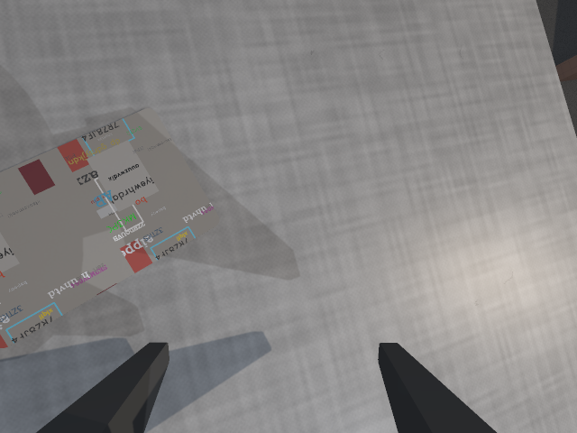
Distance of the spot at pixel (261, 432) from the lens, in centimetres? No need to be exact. 15 cm, roughly.
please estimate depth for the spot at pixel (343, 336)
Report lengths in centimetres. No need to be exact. About 16 cm from the camera.
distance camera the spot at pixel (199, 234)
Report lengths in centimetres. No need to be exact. Its depth is about 15 cm.
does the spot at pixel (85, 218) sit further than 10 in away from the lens No
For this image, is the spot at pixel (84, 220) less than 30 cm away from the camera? Yes
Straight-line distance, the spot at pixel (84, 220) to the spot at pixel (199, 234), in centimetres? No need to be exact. Looks like 4 cm.
